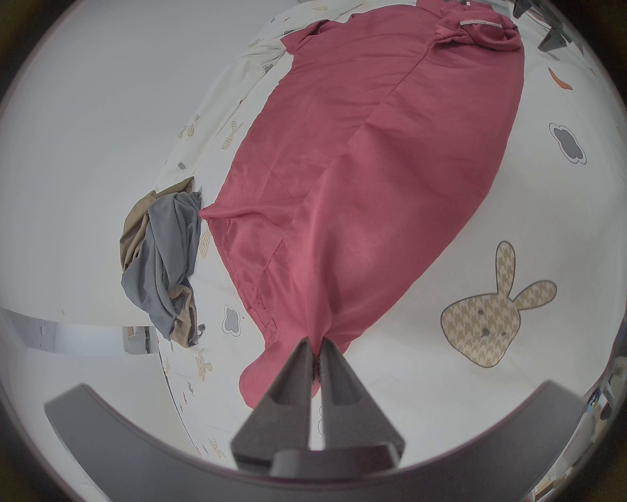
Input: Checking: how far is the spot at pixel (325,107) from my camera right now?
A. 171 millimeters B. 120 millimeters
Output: A
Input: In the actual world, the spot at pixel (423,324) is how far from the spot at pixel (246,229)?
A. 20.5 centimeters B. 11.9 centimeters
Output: A
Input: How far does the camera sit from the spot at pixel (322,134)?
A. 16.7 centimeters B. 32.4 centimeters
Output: A
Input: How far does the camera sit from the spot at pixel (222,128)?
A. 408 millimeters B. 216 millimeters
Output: A
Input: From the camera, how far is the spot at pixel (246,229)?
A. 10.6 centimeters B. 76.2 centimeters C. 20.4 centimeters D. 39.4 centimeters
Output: C
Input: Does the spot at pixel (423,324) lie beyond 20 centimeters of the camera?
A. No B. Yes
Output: A
